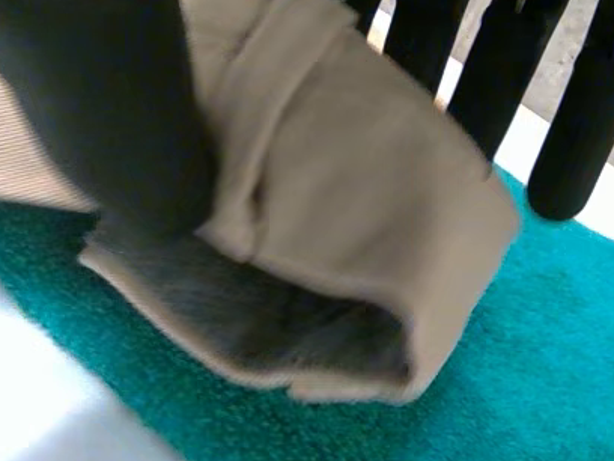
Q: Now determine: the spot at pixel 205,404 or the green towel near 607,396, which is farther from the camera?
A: the green towel near 607,396
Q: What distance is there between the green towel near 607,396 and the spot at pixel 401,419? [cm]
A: 10.5 cm
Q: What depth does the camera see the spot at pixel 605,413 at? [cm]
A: 21.1 cm
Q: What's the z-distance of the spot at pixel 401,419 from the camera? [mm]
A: 168 mm
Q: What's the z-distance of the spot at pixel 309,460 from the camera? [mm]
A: 147 mm
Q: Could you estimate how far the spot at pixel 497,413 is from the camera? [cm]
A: 18.7 cm
